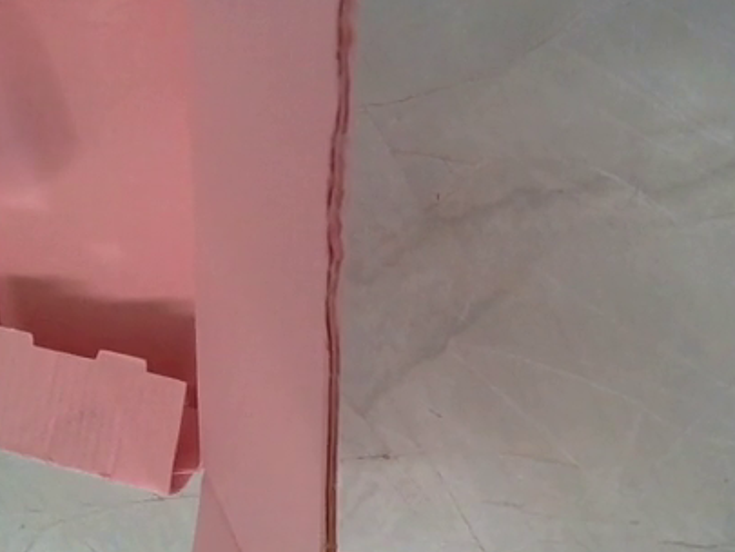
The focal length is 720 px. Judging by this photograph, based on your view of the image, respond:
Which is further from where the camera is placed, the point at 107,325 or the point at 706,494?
the point at 107,325

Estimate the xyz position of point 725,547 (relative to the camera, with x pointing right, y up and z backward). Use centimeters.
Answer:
(10.5, -8.0, -21.1)

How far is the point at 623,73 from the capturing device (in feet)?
0.71

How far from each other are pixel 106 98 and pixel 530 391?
16.6cm

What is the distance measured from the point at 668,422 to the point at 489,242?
7.6 centimetres

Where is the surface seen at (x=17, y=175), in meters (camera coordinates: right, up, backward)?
(-0.122, 0.035, -0.243)

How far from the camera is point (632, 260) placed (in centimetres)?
21.7

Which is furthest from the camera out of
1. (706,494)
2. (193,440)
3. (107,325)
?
(107,325)

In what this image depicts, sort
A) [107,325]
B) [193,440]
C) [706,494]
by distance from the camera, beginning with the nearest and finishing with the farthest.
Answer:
[706,494], [193,440], [107,325]

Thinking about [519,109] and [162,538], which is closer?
[519,109]

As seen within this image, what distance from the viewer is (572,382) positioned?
223 millimetres

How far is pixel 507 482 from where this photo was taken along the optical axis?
230 mm

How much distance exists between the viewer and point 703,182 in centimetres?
21.1

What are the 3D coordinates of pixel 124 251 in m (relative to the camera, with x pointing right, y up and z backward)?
(-0.086, 0.009, -0.247)

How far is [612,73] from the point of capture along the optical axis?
0.713 ft

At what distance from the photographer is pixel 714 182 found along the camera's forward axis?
0.689ft

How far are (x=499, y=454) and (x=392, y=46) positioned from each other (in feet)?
0.45

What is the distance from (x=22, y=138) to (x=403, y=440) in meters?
0.17

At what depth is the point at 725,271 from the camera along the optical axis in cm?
21.0

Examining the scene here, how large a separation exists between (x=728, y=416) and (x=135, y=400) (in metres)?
0.18

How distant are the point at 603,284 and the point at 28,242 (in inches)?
7.72

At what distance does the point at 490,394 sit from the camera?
231 mm

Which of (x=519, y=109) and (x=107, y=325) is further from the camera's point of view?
(x=107, y=325)
